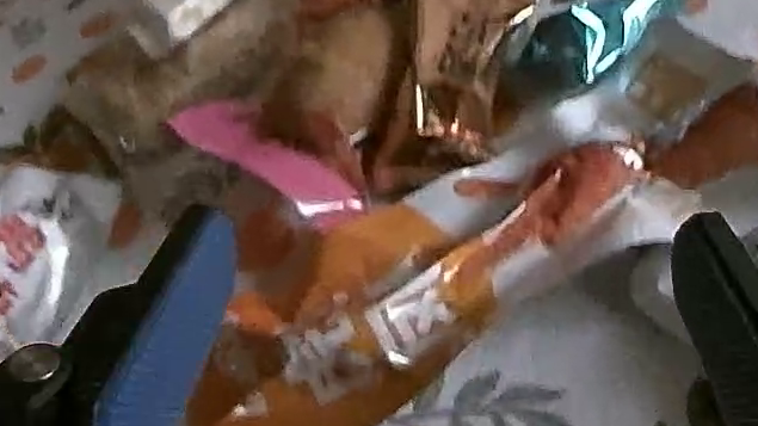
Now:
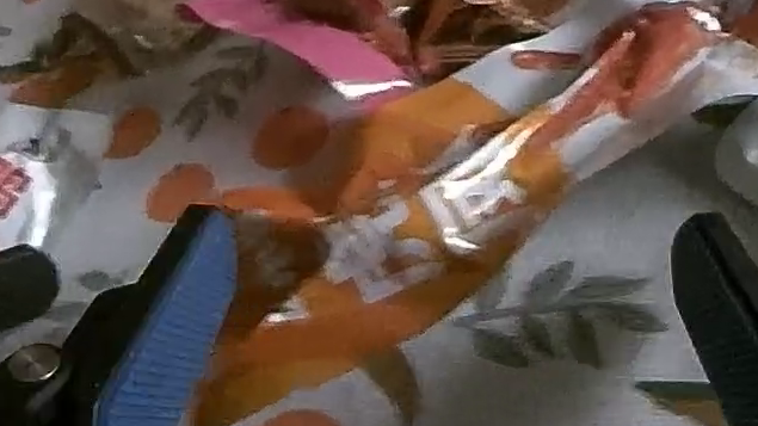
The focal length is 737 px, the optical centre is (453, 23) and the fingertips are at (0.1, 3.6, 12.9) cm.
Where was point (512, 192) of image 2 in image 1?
[445, 315]
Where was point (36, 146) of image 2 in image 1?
[49, 207]
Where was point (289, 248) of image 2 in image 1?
[253, 350]
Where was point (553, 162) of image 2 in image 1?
[484, 288]
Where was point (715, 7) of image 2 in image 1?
[642, 144]
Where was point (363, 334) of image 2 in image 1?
out of view
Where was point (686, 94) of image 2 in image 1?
[606, 232]
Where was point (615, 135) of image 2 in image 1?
[540, 266]
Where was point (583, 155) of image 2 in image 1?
[511, 283]
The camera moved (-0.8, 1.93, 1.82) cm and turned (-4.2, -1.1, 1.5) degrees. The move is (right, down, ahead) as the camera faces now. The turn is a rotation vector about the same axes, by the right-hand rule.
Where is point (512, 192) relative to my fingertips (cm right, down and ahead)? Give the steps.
Same point in image 1: (445, 315)
Lens distortion: too large to triangulate
Depth by eye ≈ 13.1 cm
Right of the camera = (x - centre x) × depth / focal length = (512 - 453) × 13.1 / 737 = 1.0 cm
Down from the camera = (y - centre y) × depth / focal length = (192 - 23) × 13.1 / 737 = 3.0 cm
Offset = (right, down, depth) - fingertips = (1.0, 3.0, 13.1) - (0.1, 3.6, 12.9) = (0.9, -0.6, 0.2) cm
If I closed now, would that point be between the fingertips? yes
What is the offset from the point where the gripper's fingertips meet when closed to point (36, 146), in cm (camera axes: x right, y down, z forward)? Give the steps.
Same point in image 1: (49, 207)
Lens distortion: too large to triangulate
Depth by eye ≈ 18.1 cm
Right of the camera ≈ -11.7 cm
Down from the camera ≈ 3.4 cm
Offset = (right, down, depth) - fingertips = (-11.7, 3.4, 18.1) - (0.1, 3.6, 12.9) = (-11.8, -0.2, 5.2) cm
If I closed now, would that point be between the fingertips? no
